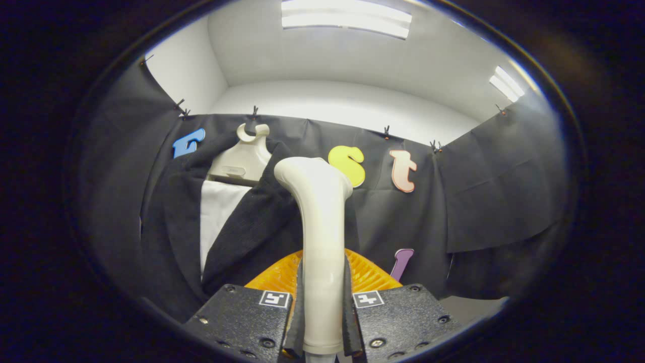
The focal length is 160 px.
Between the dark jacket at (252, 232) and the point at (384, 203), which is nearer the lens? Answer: dark jacket at (252, 232)
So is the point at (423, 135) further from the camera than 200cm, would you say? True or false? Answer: False.
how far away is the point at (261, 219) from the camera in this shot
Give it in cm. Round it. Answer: 19
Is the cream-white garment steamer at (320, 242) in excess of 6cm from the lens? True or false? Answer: True.
